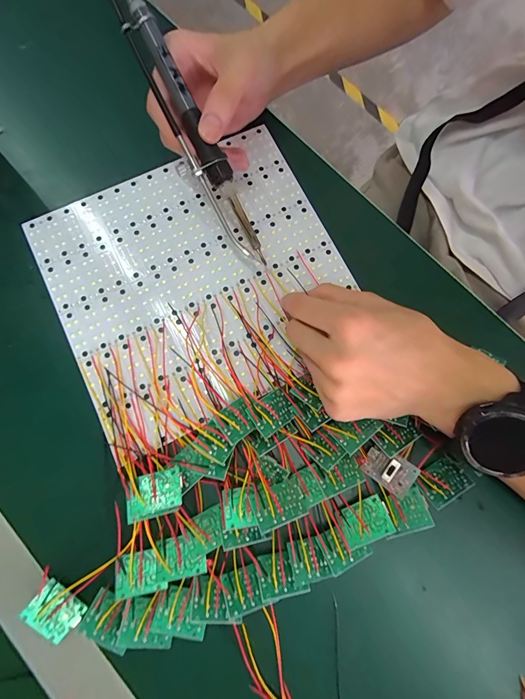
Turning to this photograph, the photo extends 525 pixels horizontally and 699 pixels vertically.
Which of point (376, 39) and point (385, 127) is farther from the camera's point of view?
point (385, 127)

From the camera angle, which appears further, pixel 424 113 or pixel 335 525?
pixel 424 113

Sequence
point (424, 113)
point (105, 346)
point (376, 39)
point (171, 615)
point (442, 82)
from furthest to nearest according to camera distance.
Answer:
point (442, 82) → point (424, 113) → point (376, 39) → point (105, 346) → point (171, 615)

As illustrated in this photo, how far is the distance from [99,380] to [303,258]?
0.654ft

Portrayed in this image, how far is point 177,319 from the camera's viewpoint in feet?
0.92

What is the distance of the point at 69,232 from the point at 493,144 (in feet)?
1.54

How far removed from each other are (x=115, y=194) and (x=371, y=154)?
113.9cm

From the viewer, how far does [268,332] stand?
0.28 m

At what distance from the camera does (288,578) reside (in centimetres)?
23.1

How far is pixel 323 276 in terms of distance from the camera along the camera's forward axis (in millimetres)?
289

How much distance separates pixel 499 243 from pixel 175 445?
42.1 cm

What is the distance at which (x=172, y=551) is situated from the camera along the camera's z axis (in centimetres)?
23.6

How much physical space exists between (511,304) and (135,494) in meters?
0.42

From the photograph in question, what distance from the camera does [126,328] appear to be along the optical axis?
0.28m

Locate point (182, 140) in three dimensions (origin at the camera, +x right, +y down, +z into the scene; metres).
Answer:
(-0.058, -0.151, 0.239)

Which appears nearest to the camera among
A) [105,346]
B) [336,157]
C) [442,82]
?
[105,346]

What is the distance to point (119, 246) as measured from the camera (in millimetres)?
293

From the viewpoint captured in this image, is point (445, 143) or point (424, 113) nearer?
point (445, 143)

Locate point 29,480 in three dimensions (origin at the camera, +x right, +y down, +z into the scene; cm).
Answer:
(-19.0, 10.7, 27.2)

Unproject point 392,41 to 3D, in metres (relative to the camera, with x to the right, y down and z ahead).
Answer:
(0.133, -0.316, 0.341)

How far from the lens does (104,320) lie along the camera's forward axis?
0.917ft

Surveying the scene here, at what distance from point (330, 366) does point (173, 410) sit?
5.22 inches

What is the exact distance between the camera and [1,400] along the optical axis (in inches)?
10.76
